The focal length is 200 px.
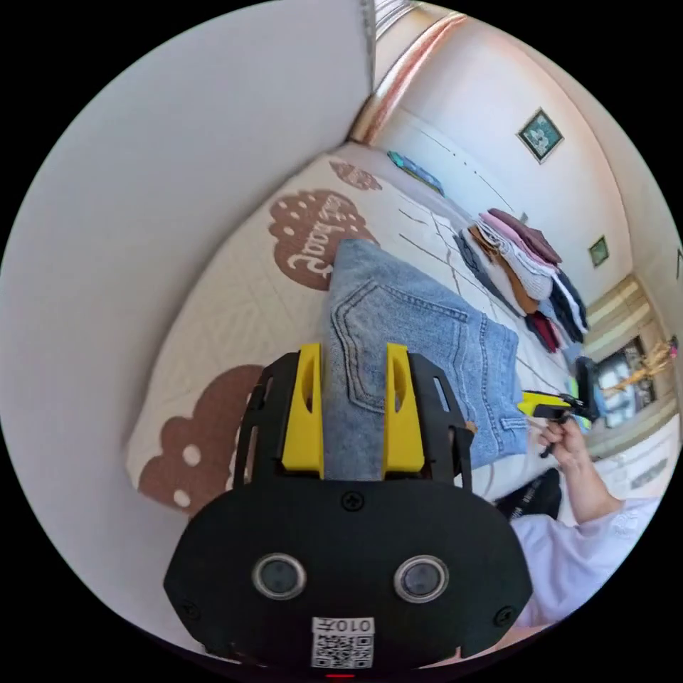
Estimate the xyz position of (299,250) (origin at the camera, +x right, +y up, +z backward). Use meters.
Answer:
(-0.067, 0.148, -0.279)

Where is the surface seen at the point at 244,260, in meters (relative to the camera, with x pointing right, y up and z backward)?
(-0.133, 0.118, -0.234)

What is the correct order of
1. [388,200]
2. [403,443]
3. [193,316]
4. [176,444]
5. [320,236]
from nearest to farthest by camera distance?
[403,443], [176,444], [193,316], [320,236], [388,200]

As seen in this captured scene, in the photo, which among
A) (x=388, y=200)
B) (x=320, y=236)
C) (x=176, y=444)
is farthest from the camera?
(x=388, y=200)

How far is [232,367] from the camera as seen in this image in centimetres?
17.7

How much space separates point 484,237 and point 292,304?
74.7 cm

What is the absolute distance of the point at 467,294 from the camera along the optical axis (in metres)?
0.50

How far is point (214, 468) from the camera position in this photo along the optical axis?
0.434 ft

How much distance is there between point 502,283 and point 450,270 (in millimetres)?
279

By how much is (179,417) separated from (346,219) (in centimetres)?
45.0

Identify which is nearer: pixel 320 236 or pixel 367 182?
pixel 320 236

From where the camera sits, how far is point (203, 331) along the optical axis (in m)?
0.18

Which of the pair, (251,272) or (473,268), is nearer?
(251,272)

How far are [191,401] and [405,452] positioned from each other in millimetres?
182

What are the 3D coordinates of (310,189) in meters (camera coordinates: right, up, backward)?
(-0.081, 0.390, -0.396)

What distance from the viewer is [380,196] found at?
576 mm

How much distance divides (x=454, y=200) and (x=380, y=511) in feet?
8.38

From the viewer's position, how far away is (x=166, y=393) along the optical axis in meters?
0.14

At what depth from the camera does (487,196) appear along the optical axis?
1543 mm

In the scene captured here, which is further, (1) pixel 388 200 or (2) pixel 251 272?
(1) pixel 388 200

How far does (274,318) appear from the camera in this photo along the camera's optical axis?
0.711 ft

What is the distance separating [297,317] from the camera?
229 mm

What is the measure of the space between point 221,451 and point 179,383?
7.4 cm
